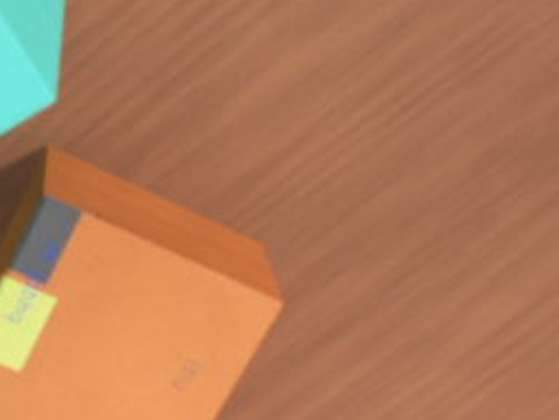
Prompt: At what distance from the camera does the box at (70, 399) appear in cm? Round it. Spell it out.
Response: Twenty-one centimetres

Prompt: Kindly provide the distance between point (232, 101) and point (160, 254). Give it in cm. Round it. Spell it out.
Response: Four centimetres

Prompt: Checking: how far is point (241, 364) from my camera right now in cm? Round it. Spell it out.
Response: Twenty-one centimetres

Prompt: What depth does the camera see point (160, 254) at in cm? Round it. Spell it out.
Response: Twenty centimetres

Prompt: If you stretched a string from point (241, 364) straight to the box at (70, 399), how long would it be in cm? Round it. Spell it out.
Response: Three centimetres

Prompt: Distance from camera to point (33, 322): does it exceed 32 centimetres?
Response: No

